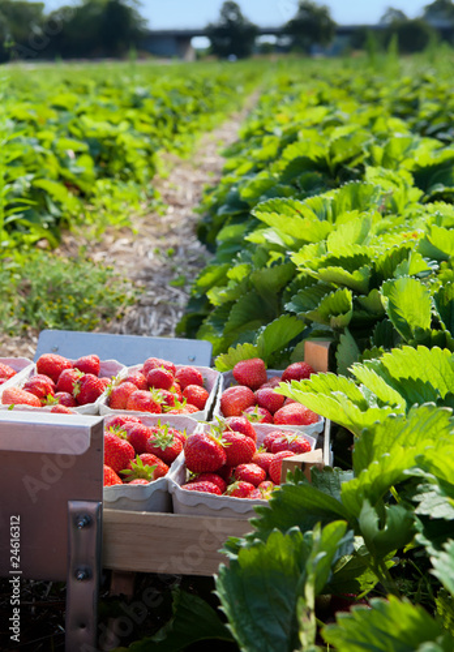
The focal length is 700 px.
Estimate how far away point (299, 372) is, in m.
2.342
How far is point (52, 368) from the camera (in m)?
2.428
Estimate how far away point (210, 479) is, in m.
1.882
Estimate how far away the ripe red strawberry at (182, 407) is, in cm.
224.8
